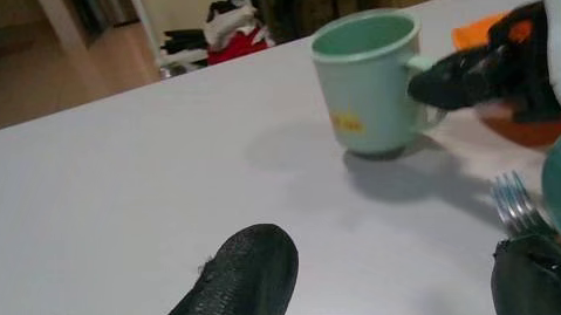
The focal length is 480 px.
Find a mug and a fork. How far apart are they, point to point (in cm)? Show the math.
Mug: at (371, 81), depth ≈ 33.2 cm
Fork: at (515, 200), depth ≈ 30.6 cm
Gap in the image plane ≈ 12.4 cm
Depth gap = 33.2 - 30.6 = 2.6 cm
Distance = √(gap in the image plane² + depth gap²) = √(12.4² + 2.6²) = 12.7 cm
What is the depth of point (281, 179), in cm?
38.3
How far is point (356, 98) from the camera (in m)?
0.343
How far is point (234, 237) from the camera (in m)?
0.089
